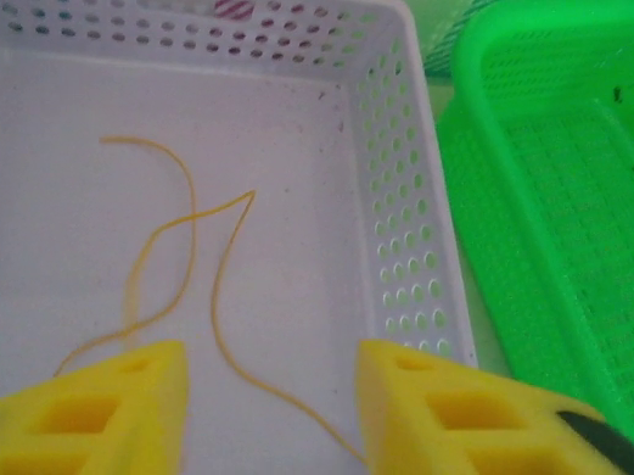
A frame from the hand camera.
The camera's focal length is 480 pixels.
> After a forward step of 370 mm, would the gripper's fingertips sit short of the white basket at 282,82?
No.
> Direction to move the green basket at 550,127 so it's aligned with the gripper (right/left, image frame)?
Left.
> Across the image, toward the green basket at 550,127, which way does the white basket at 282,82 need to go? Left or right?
Right.
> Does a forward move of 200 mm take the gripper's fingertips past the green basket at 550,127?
No.
